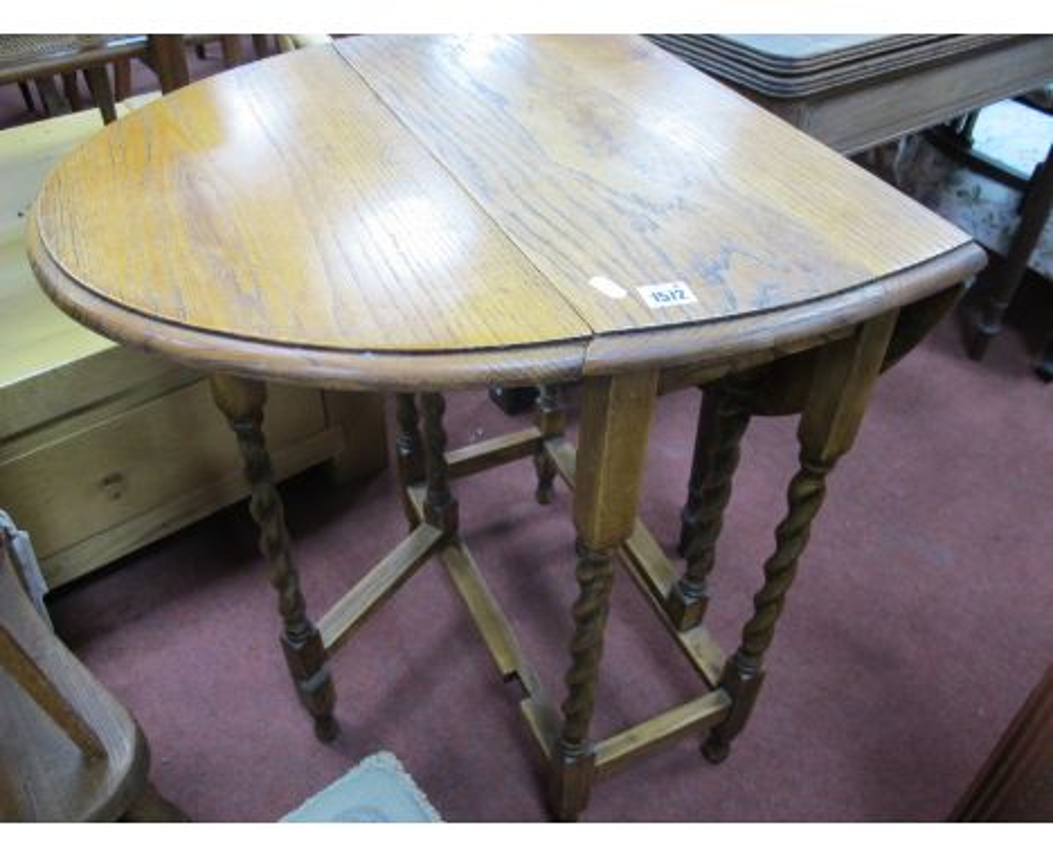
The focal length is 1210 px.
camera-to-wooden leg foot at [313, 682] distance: 2.05 m.
